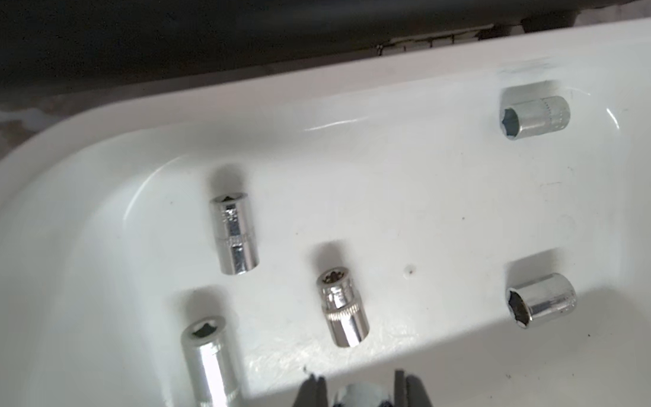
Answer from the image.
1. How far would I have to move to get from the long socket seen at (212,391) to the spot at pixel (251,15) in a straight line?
approx. 0.125 m
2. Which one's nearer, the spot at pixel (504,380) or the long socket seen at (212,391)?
the long socket seen at (212,391)
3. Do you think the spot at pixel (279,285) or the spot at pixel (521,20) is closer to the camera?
the spot at pixel (521,20)
